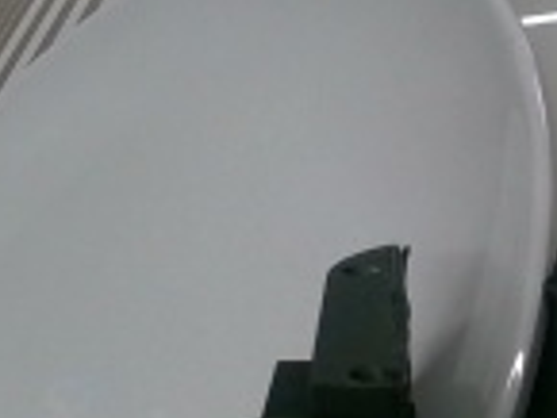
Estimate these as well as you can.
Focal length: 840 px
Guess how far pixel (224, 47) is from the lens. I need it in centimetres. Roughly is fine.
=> 20 centimetres or so.
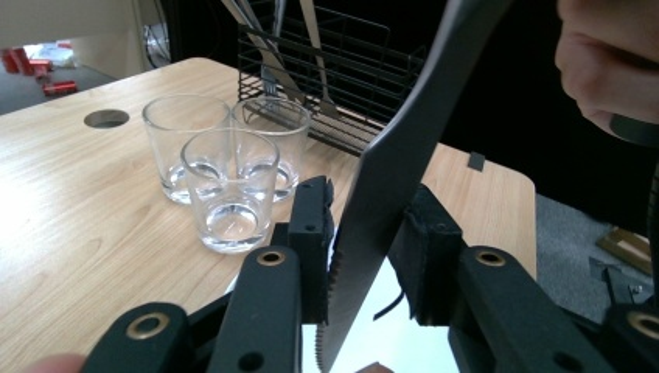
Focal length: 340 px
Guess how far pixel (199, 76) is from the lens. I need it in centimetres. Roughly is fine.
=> 56 centimetres or so.
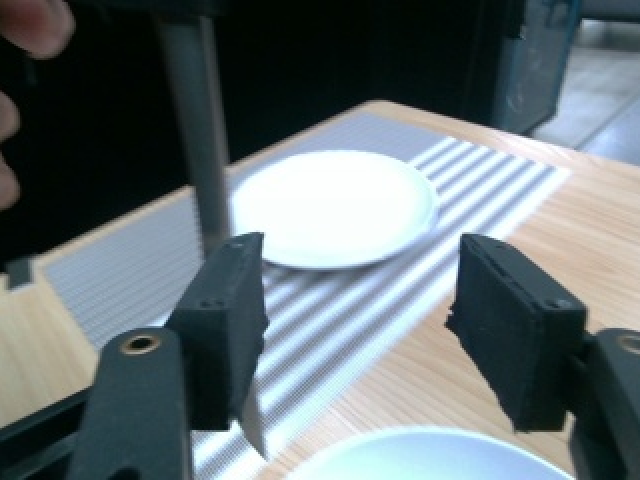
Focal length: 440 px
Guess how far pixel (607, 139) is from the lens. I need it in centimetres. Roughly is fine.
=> 186 centimetres or so.
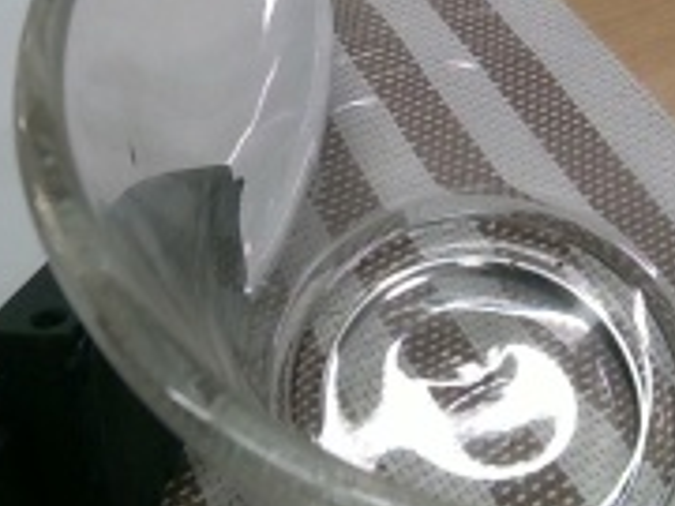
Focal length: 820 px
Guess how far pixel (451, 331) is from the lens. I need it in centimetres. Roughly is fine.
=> 13 centimetres or so.
